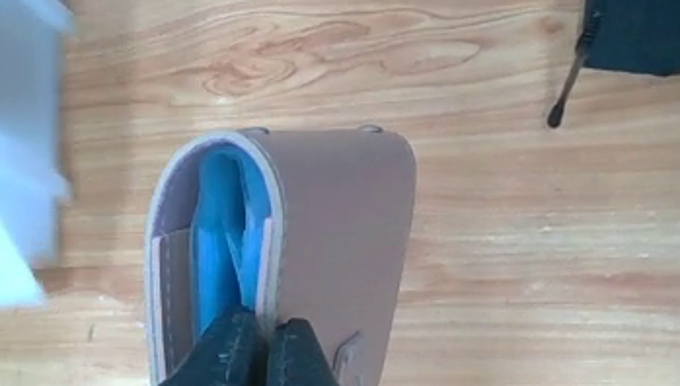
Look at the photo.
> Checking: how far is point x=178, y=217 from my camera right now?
Point x=178, y=217 sits about 14.5 centimeters away.
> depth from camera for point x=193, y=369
Roughly 11.3 centimeters from the viewpoint.
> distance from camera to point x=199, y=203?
Approximately 14.5 centimeters.
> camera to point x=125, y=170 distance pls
Roughly 40.4 centimeters from the viewpoint.
